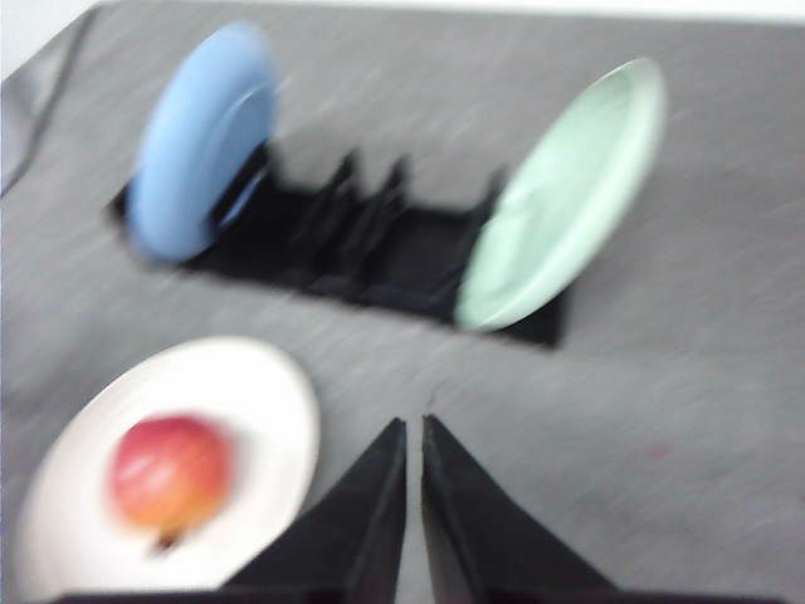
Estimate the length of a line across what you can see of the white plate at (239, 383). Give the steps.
Real size ≈ 20.5 cm
Edge pixels: (36, 474), (316, 456)
Size in pixels = sqrt((316 - 36)^2 + (474 - 456)^2) = 281 px
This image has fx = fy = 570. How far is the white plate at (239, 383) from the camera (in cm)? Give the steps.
Depth = focal length * real size / size in pixels = 570 * 20.5 / 281 = 41.6 cm
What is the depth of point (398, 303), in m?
0.472
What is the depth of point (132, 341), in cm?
51.0
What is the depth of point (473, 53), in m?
0.703
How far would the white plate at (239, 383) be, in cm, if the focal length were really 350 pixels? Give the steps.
Depth = focal length * real size / size in pixels = 350 * 20.5 / 281 = 25.5 cm
